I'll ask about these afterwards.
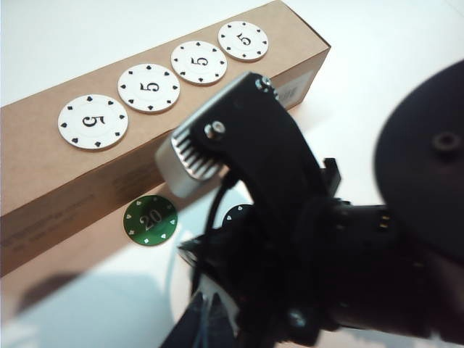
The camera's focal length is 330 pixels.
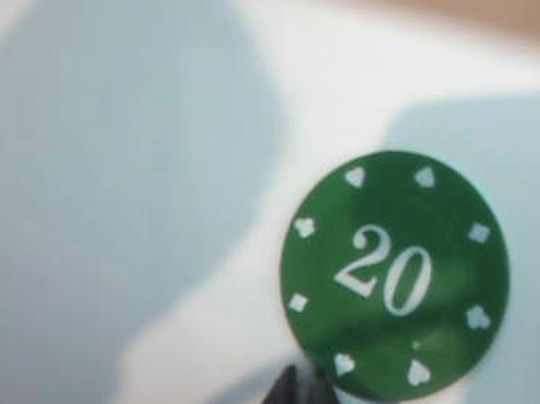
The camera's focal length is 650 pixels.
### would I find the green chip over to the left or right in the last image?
right

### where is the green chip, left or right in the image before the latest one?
left

